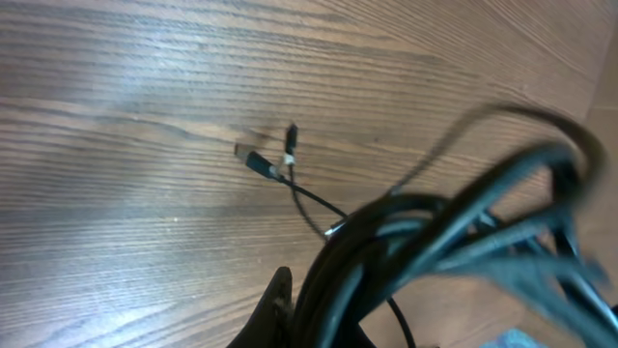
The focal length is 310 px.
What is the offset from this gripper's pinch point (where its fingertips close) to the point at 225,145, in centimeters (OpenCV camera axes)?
(-7.2, -5.9, 17.8)

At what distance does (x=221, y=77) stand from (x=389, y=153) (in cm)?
22.4

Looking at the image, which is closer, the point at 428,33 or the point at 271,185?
the point at 271,185

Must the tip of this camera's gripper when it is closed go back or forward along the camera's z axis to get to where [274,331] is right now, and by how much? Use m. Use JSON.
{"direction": "back", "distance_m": 0.033}

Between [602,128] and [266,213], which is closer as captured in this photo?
[266,213]

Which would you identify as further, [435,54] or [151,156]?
[435,54]

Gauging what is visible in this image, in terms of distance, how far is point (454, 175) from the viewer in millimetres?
484

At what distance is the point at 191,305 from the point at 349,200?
0.198 metres

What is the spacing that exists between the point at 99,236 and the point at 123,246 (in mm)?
19

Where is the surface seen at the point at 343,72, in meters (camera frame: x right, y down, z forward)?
(0.034, -0.105, 0.322)

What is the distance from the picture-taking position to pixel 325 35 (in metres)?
0.301

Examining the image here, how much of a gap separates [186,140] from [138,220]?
7.4cm

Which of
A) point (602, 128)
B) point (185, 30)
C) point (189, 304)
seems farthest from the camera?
point (602, 128)

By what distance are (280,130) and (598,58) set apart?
802 millimetres

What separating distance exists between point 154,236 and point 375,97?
0.264 m

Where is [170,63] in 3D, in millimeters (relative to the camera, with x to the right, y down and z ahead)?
(-105, -83, 234)

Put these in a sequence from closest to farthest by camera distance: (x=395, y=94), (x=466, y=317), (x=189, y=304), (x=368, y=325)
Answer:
(x=189, y=304) < (x=395, y=94) < (x=368, y=325) < (x=466, y=317)

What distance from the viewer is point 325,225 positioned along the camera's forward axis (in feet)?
1.183

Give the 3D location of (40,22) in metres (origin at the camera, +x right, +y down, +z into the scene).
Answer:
(-0.165, -0.093, 0.190)

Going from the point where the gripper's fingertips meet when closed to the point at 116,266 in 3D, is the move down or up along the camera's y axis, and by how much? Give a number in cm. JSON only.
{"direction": "down", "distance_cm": 3.9}

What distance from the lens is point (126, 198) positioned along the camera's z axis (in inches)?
9.42

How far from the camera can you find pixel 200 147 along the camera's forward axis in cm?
26.1

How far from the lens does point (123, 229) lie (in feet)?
0.798

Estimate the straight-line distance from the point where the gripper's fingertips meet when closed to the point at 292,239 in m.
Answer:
0.247

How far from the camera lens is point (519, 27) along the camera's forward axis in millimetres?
485

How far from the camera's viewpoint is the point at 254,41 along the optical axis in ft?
0.869

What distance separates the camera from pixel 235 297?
0.315m
